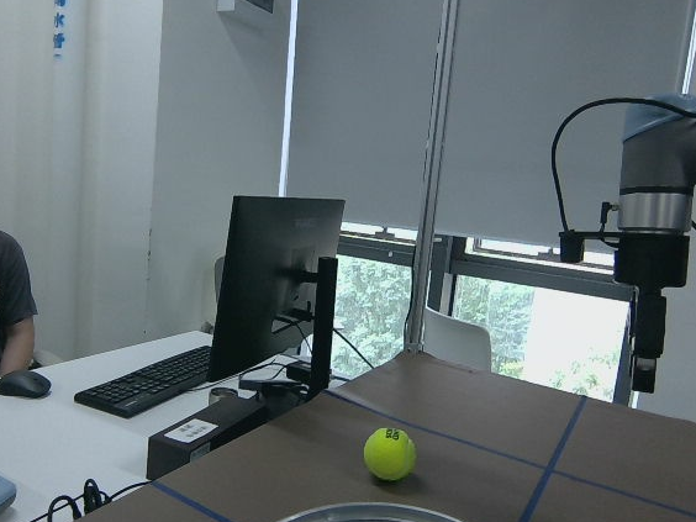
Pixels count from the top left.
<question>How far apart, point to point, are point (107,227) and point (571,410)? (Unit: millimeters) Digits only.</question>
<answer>1881</answer>
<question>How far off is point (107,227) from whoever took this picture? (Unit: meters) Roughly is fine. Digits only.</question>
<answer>2.29</answer>
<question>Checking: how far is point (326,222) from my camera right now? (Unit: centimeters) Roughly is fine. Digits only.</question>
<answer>129</answer>
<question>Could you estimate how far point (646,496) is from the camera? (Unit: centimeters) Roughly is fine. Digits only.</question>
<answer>79</answer>
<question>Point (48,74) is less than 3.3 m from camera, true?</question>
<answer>Yep</answer>
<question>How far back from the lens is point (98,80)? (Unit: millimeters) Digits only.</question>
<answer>2236</answer>
